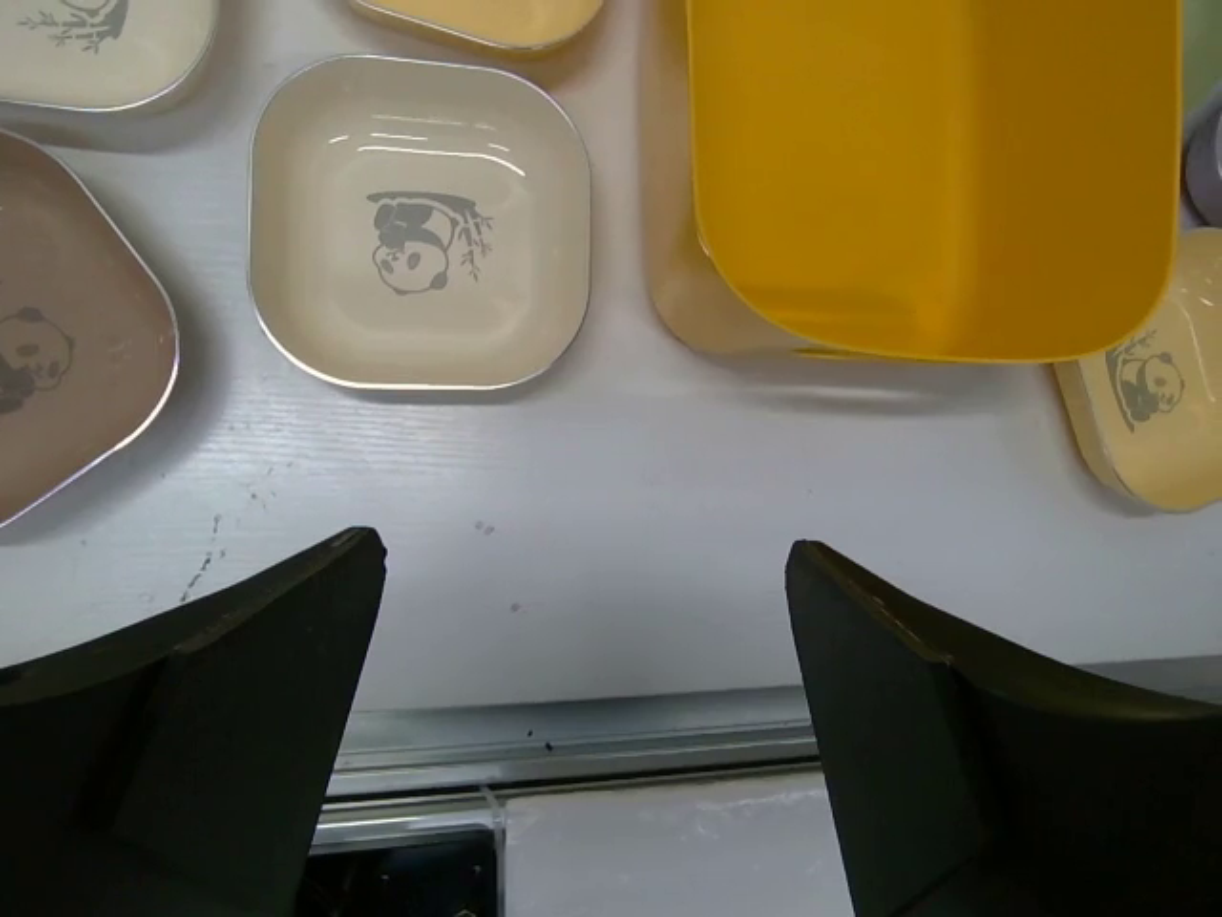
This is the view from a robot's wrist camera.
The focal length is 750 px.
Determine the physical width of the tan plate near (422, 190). I'd say 155 millimetres.
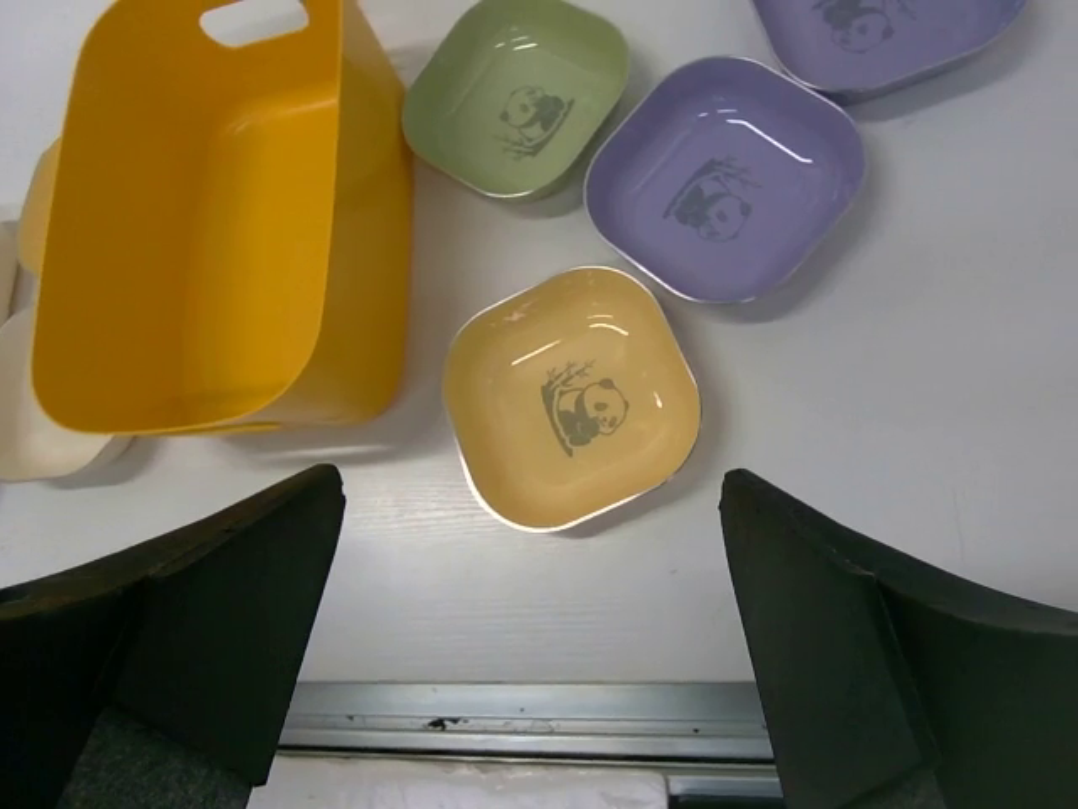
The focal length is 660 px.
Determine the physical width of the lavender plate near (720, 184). I'd say 141 millimetres.
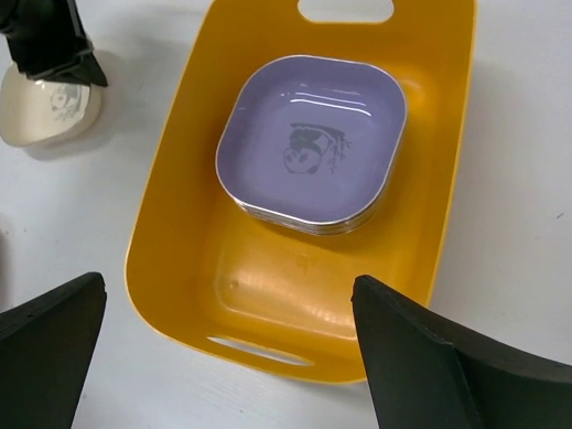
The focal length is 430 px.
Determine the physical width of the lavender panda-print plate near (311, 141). I'd say 143 millimetres.
